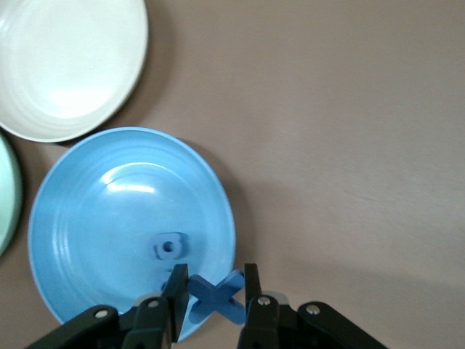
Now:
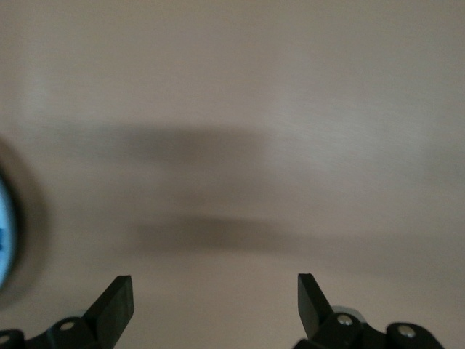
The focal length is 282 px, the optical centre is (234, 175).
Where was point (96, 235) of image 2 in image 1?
[299, 263]
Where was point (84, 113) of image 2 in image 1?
[304, 137]
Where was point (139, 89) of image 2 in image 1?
[365, 118]
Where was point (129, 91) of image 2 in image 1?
[354, 119]
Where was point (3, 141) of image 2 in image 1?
[214, 158]
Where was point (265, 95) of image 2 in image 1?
out of view
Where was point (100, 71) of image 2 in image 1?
[326, 99]
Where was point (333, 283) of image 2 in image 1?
out of view
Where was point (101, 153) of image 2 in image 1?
[316, 178]
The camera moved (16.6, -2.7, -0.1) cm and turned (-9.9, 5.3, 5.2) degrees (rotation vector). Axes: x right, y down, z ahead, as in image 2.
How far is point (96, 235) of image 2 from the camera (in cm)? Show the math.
In image 1: (299, 263)
Lens distortion: small
With the camera's turn undone = (299, 263) rotated by (9.9, -5.3, -5.2) degrees = (275, 206)
Shift in x = 275 − 96 = 179 px
Pixels from centre = 275 − 234 = 41 px
Depth = (focal length × move right − pixels from centre × move ahead) ÷ shift = (282 × 16.6 − 41 × (-0.1)) ÷ 179 = (4681.2 − (-4.1)) ÷ 179 = 4685.3 ÷ 179 = 26.2 cm
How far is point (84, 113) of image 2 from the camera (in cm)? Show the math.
In image 1: (304, 137)
Lens distortion: small
With the camera's turn undone = (304, 137) rotated by (9.9, -5.3, -5.2) degrees = (273, 82)
Shift in x = 273 − 84 = 189 px
Pixels from centre = 273 − 234 = 39 px
Depth = (focal length × move right − pixels from centre × move ahead) ÷ shift = (282 × 16.6 − 39 × (-0.1)) ÷ 189 = (4681.2 − (-3.9)) ÷ 189 = 4685.1 ÷ 189 = 24.8 cm
